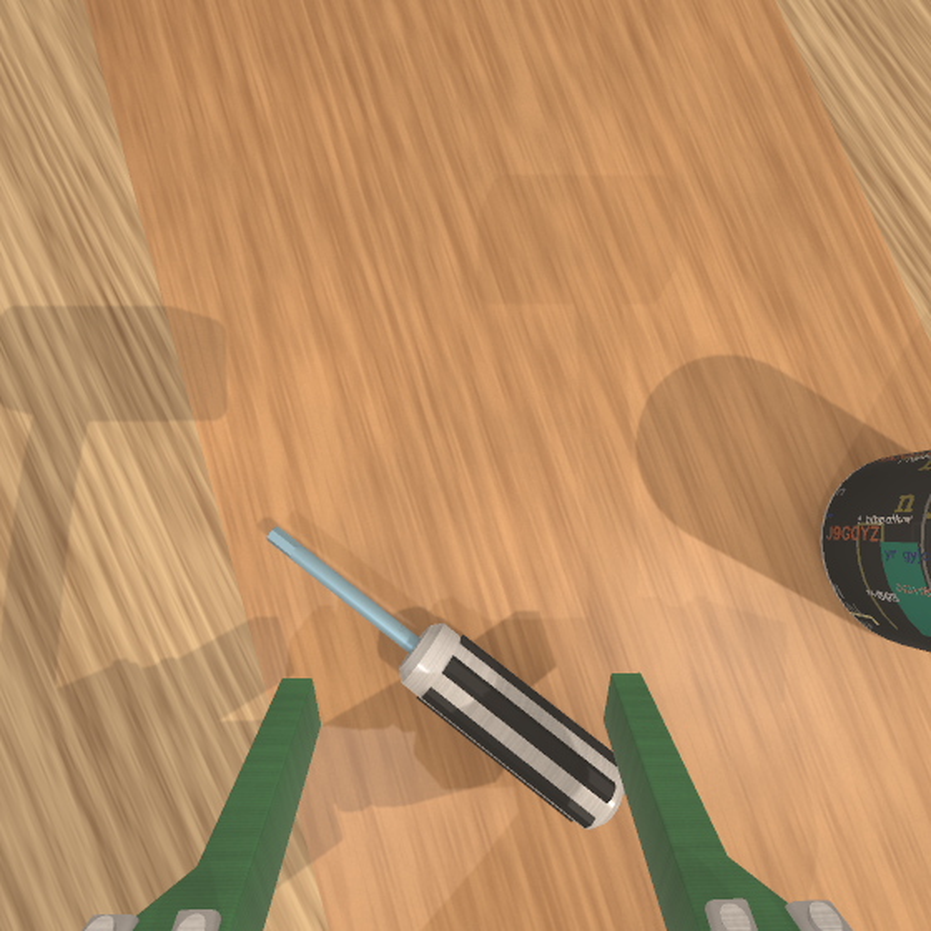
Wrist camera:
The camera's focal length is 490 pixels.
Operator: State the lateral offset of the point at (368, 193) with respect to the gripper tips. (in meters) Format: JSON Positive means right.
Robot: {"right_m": -0.035}
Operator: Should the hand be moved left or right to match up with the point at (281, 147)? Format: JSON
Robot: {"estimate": "left"}
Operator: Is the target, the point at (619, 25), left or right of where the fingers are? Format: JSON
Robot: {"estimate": "right"}
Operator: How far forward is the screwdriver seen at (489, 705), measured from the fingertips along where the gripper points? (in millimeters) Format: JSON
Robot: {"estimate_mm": 5}
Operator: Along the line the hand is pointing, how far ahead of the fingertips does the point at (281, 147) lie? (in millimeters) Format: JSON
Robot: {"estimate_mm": 129}
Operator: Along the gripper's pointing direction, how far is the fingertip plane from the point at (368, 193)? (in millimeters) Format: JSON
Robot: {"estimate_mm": 119}
